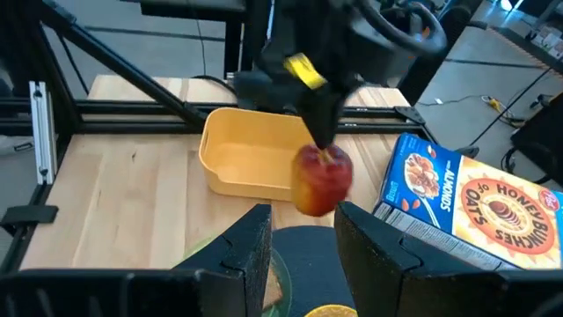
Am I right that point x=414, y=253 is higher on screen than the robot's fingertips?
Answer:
No.
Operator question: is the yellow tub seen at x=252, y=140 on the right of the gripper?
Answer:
no
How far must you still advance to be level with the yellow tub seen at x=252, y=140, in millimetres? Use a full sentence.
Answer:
The forward offset of the yellow tub seen at x=252, y=140 from the gripper's fingertips along the approach axis is 426 millimetres.
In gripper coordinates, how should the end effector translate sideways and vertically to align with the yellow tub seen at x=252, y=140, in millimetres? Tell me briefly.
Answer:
Shift 62 millimetres to the left and 99 millimetres down.
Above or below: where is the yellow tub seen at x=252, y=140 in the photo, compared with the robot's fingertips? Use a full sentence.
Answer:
The yellow tub seen at x=252, y=140 appears above the robot's fingertips in the photo.
